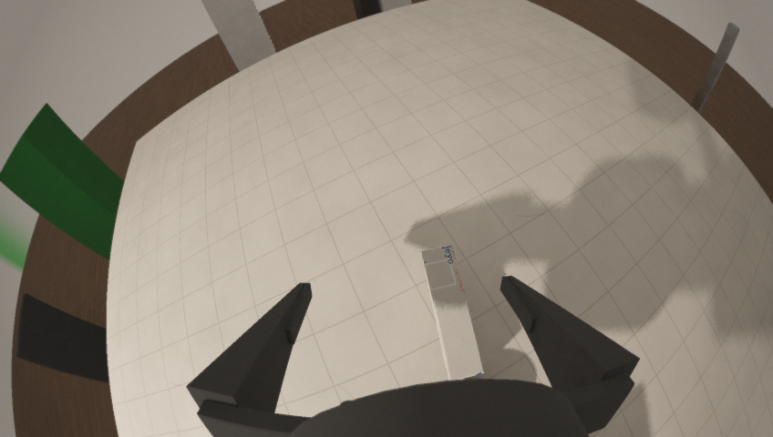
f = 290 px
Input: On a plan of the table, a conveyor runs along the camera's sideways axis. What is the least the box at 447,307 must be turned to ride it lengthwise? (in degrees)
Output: 81
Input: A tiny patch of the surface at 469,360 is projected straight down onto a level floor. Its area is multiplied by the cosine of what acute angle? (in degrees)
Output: 0
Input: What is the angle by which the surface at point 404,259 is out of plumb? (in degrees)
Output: 90
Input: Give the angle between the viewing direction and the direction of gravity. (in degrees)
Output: 32
